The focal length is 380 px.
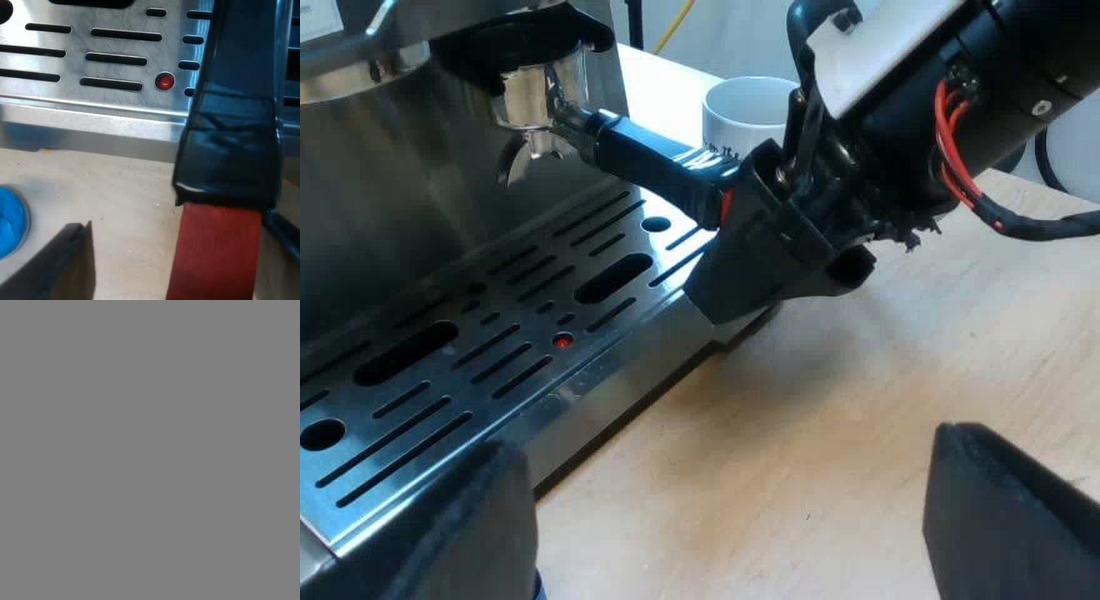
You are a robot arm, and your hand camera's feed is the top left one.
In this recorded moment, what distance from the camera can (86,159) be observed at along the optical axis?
273 millimetres

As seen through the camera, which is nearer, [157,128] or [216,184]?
[216,184]

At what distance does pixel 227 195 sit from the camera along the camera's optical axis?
9.0 centimetres

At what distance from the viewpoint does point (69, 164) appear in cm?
27.4

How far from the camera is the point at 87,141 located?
0.23 meters

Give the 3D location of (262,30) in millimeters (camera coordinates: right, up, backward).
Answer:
(30, 31, -101)

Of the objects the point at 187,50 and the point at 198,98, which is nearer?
the point at 198,98

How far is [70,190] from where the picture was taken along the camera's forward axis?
269 millimetres

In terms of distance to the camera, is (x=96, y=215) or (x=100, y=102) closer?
(x=100, y=102)

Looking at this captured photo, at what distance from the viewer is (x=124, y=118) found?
0.712ft

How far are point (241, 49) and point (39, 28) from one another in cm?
17.2

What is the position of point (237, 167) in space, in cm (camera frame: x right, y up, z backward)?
(2.1, -0.4, -9.1)

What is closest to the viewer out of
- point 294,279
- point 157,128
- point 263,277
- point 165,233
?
point 294,279

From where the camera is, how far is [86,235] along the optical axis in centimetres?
11.4

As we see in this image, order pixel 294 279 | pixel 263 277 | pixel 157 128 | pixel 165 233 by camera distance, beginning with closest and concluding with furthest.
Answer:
pixel 294 279
pixel 263 277
pixel 157 128
pixel 165 233

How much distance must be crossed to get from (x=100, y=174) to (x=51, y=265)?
177 mm

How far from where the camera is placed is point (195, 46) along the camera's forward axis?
0.22 metres

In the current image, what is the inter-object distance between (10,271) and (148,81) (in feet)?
0.52

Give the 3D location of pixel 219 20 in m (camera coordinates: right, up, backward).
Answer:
(0.019, 0.035, -0.106)

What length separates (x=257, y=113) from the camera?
9.4 centimetres

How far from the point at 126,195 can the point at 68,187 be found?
0.04m

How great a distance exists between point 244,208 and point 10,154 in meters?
0.23

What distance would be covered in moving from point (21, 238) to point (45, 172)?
48mm
